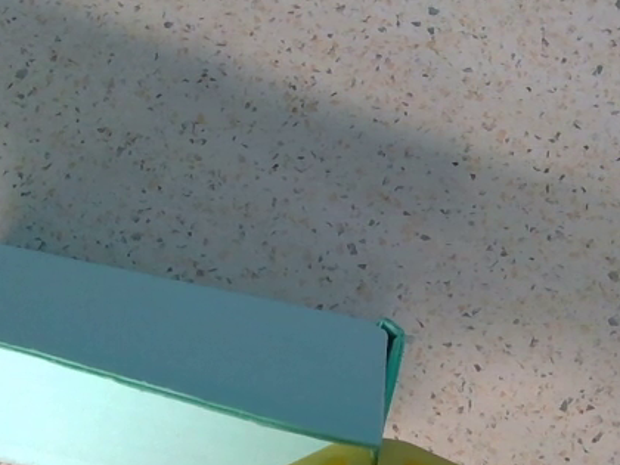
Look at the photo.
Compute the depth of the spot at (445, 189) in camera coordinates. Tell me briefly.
Close to 0.224 m.

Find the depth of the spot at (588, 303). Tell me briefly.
The camera is 0.209 m from the spot at (588, 303).

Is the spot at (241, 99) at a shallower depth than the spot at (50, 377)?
No

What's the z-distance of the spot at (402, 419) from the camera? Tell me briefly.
0.207 m.

